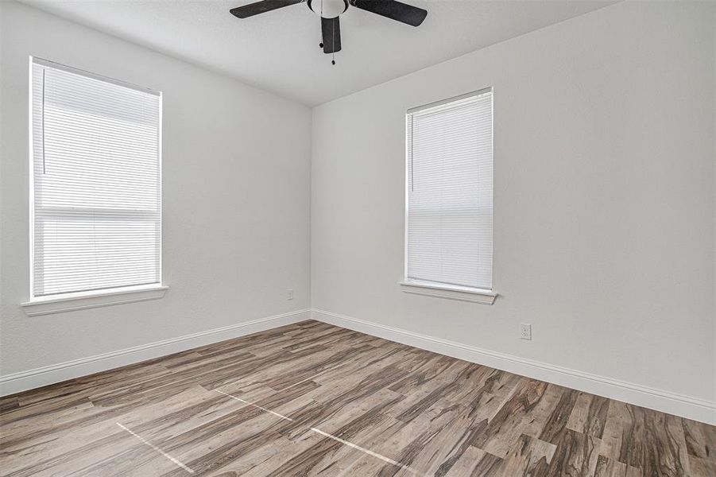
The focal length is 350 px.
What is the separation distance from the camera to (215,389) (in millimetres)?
2500

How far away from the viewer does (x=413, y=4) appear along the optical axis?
238 cm

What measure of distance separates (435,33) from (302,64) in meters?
1.23

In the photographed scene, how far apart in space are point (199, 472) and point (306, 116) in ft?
12.3

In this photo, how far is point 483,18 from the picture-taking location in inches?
100

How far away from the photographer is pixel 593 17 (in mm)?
2455

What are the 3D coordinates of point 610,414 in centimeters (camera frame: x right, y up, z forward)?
(157, -109, 220)

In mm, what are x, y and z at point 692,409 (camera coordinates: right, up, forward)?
(2030, -1034, 2150)

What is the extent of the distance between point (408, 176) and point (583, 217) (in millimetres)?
1569

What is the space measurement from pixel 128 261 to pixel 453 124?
9.98 ft

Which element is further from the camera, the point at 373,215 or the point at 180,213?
the point at 373,215

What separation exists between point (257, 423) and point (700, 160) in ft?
10.0

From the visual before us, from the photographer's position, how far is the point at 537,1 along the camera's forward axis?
7.75 feet

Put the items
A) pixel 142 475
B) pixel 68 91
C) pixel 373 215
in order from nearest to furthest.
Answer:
pixel 142 475 → pixel 68 91 → pixel 373 215

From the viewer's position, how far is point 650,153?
227 centimetres

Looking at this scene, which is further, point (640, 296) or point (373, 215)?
point (373, 215)

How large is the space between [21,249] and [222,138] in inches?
71.2

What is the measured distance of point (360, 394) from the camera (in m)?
2.45

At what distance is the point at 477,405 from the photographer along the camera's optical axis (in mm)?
2307

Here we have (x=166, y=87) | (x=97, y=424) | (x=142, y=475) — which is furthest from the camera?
(x=166, y=87)

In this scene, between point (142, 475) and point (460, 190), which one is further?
point (460, 190)

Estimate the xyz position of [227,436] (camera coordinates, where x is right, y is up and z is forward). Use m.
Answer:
(-0.71, -1.09, 1.94)

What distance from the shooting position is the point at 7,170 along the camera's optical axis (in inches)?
92.7
